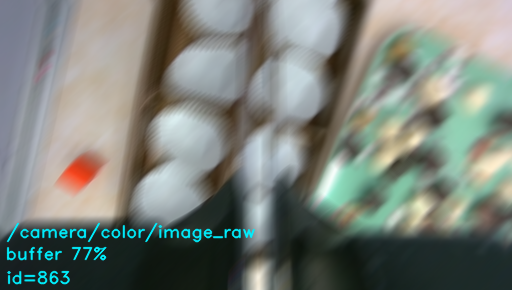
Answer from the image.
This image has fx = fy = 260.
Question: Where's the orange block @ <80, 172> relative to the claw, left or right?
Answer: Left

